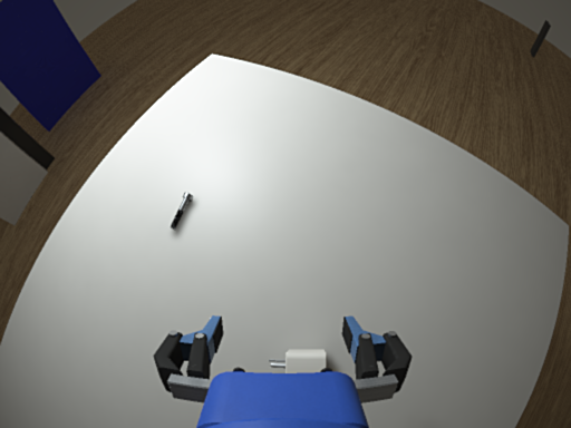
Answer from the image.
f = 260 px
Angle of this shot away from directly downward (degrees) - 24 degrees
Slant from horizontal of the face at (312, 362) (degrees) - 2 degrees
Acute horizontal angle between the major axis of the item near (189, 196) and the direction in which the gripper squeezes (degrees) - 71 degrees
